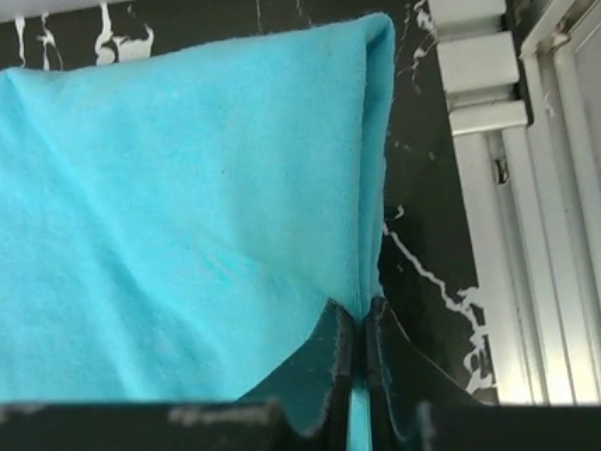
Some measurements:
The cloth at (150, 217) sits 0.179 meters from the camera.
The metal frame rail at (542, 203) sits 0.217 meters from the camera.
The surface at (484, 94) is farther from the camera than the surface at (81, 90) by 0.039 meters.
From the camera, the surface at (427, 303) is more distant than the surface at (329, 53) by 0.064 meters.
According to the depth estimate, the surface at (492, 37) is 0.218 meters from the camera.
